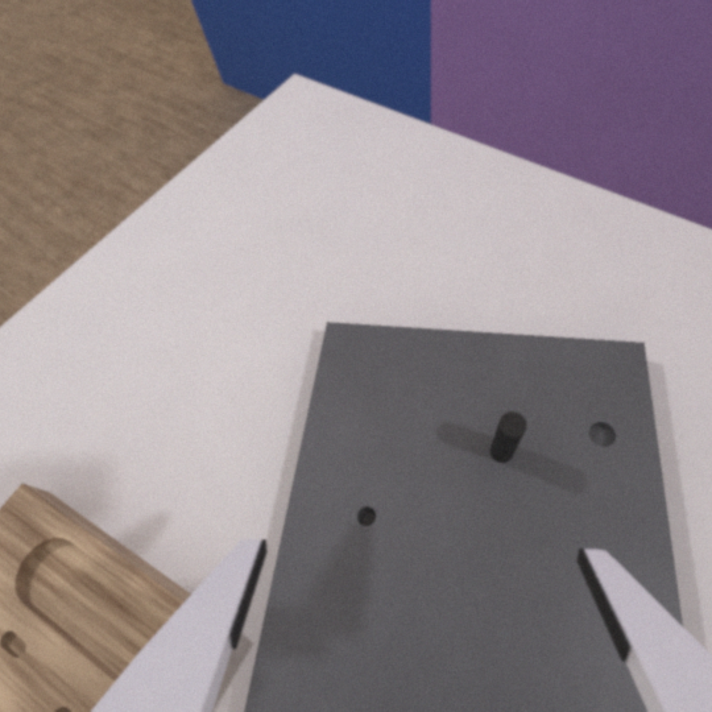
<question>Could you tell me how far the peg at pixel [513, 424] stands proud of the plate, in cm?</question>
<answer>~4.1 centimetres</answer>
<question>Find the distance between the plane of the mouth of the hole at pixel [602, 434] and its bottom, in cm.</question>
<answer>~0.6 centimetres</answer>
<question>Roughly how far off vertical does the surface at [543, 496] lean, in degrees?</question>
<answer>~90°</answer>
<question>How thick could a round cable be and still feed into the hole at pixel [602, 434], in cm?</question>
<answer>~1.3 centimetres</answer>
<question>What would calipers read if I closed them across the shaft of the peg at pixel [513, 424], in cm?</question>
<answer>~1.2 centimetres</answer>
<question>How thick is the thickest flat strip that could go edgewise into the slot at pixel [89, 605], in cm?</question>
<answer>~3.2 centimetres</answer>
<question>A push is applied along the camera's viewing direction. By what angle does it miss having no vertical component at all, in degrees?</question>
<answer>~61°</answer>
